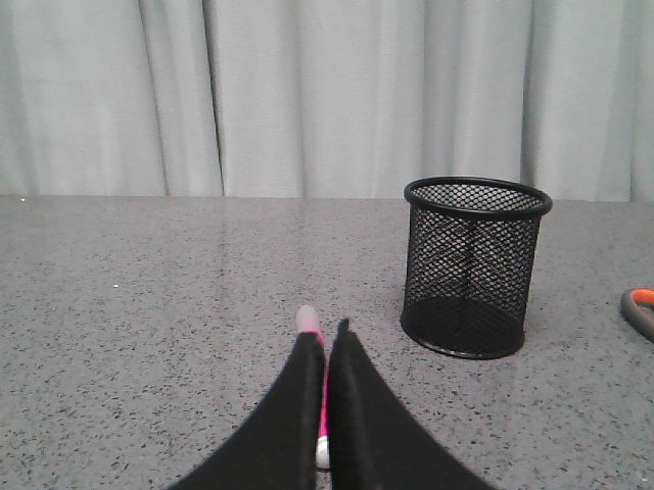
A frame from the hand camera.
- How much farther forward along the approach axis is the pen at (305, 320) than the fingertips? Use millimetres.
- 193 millimetres
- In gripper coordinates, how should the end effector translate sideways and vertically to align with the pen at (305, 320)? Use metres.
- 0.012 metres left, then 0.104 metres down
